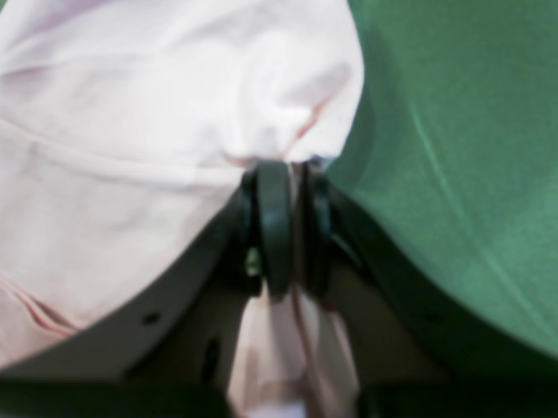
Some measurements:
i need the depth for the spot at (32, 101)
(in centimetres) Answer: ~13.6 cm
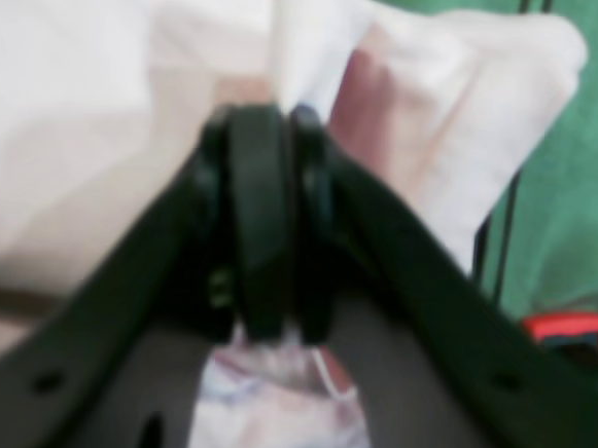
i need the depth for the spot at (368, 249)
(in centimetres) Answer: ~8.1 cm
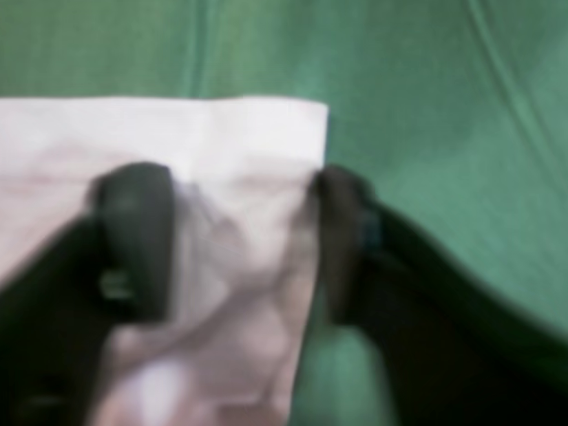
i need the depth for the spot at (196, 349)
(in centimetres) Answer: ~10.8 cm
